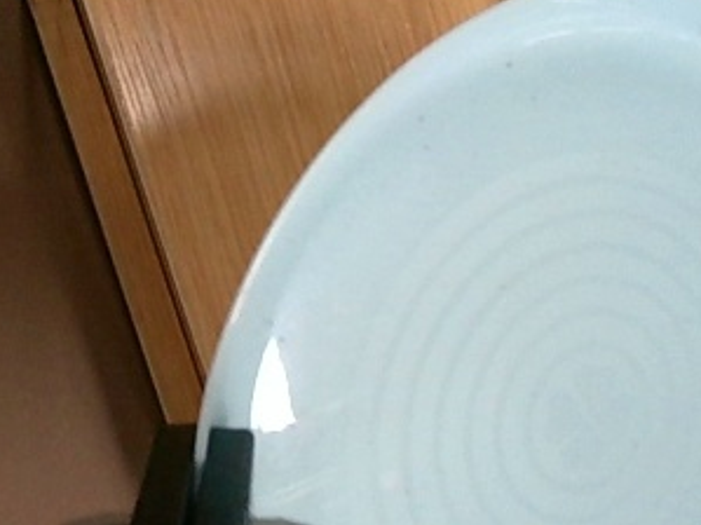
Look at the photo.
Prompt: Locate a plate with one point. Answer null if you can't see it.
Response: (613, 364)

